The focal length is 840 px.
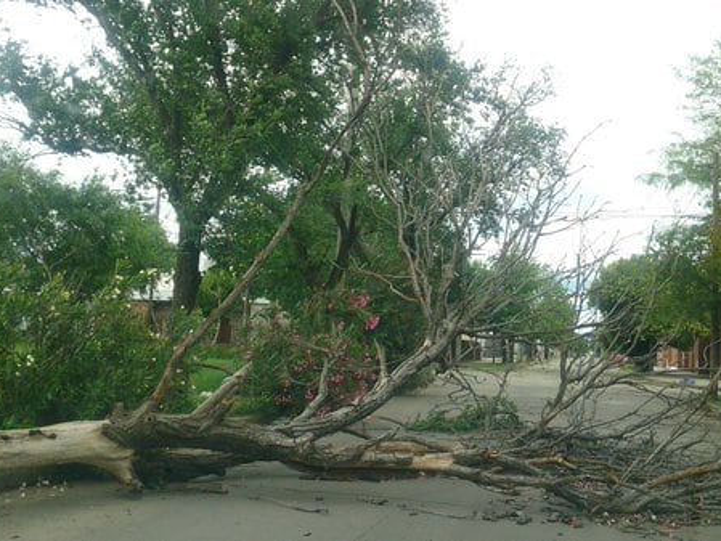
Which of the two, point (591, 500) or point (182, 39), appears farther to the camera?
point (182, 39)

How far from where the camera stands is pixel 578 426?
868 centimetres

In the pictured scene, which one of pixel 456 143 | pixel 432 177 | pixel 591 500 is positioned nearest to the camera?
pixel 591 500

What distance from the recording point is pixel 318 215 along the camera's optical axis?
20.3 m

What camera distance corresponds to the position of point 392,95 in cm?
1532

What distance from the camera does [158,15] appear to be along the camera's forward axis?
13607 millimetres

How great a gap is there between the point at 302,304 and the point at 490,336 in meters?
6.04

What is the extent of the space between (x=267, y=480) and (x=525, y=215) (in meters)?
4.17

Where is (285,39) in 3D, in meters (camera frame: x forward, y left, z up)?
(13.81, 1.24, 3.80)

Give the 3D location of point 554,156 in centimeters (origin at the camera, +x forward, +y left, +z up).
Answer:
(1192, -279, 164)

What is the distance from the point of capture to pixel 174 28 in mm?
13818

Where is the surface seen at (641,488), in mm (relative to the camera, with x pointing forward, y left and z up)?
(7028, -2392, -1859)

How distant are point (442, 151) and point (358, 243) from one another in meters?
6.44

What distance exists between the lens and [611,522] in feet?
23.4

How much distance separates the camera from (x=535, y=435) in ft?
27.9

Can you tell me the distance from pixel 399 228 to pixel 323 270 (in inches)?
488

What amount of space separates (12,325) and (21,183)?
1800cm

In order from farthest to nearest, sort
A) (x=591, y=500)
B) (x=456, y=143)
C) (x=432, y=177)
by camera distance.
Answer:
(x=456, y=143) > (x=432, y=177) > (x=591, y=500)

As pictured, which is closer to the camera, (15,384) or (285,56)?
(15,384)

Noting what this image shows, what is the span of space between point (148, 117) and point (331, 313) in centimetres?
472

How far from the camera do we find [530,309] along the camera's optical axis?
10948mm

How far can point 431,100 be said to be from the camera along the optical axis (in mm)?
14508

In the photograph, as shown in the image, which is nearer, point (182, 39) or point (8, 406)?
point (8, 406)
